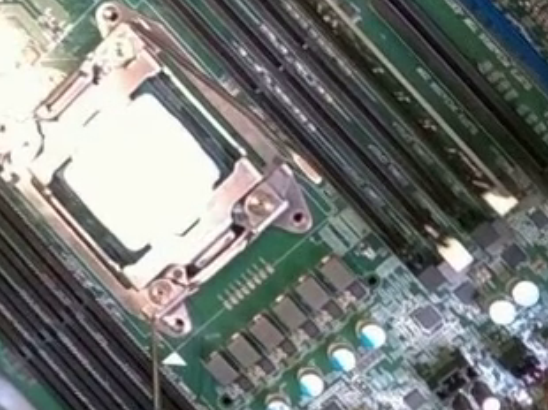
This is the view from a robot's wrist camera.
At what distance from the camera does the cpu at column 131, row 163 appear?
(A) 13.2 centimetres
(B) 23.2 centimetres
B
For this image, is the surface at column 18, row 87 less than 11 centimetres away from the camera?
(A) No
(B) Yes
A
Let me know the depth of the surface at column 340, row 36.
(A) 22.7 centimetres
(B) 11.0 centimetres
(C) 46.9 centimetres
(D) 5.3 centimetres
A
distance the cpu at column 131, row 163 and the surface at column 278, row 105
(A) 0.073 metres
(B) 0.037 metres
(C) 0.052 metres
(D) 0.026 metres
C
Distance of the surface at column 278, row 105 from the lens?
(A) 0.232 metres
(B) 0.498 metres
A
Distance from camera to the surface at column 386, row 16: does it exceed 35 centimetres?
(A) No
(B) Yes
A
